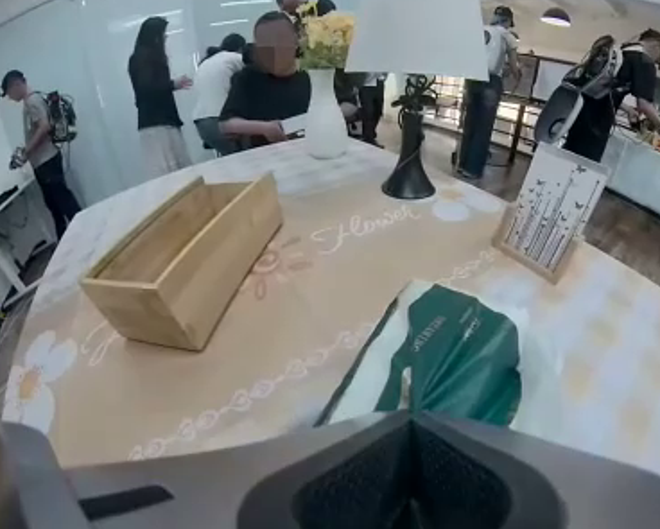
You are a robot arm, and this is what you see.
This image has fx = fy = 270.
Query: Depth to pixel (544, 294), please.
Result: 0.237 metres
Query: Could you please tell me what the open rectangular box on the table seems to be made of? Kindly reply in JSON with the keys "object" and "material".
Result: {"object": "open rectangular box", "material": "wood"}
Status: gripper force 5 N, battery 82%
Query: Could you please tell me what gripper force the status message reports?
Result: The reported gripper force is 5 N.
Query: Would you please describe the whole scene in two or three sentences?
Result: A table with a flower-patterned cover holds an open wooden box, a green and white package, a lamp with a white shade, a white vase of yellow flowers and a small framed card with a plant design. Several people are standing or sitting in the bright room behind it. Part of a dark gripper shows at the bottom of the view.
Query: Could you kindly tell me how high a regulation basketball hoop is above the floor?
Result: 10 feet (about 3.05 metres)
Query: distance camera pixel (605, 329)
Result: 0.182 metres
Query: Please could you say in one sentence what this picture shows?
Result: The picture shows a decorated table with a wooden box, a green package, a lamp and a vase of flowers on it, with several people in the room behind.
Query: Tell me how far into the scene the wooden tissue holder at (185, 259) sits, measured from the camera.
Result: 0.233 metres
Query: Next: pixel (278, 144) or pixel (350, 178), which is closer to the camera?
Result: Pixel (350, 178)
